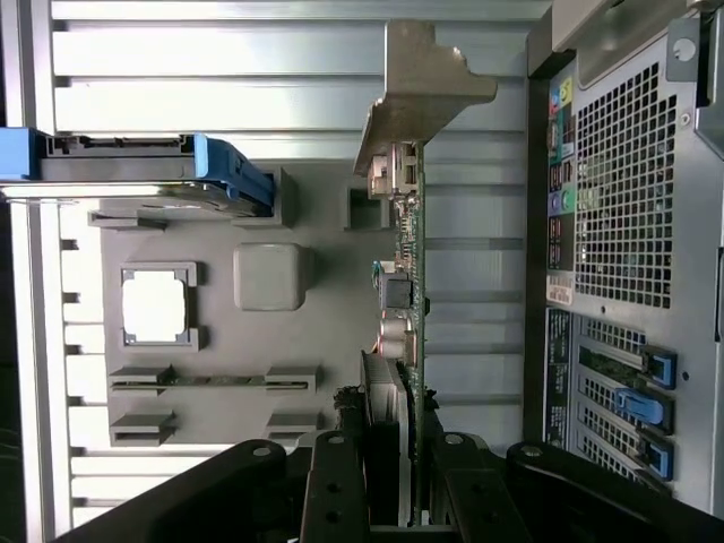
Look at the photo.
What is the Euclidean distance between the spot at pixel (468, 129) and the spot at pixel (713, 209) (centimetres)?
roughly 18.7 cm
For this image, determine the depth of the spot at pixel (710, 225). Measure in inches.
Close to 6.7 in.
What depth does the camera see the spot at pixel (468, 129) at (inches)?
12.9 in or so.
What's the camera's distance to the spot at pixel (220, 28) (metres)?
Depth: 0.325 m.
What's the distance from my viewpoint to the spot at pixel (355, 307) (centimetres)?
The camera is 33.1 cm from the spot at pixel (355, 307).
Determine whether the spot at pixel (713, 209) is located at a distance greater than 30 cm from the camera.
no
